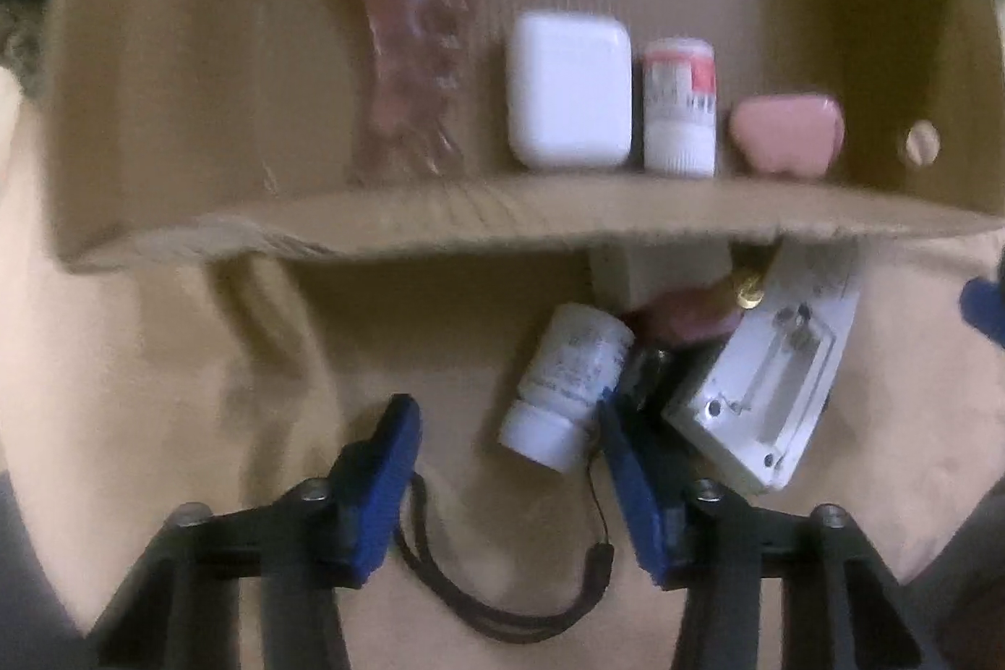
The white pill bottle at (x=581, y=354) is roughly 2 cm across.
Along its longest axis, the white pill bottle at (x=581, y=354) measures 5 cm.
The actual distance between the cardboard box at (x=196, y=116) and the white pill bottle at (x=581, y=354) is close to 12 cm.
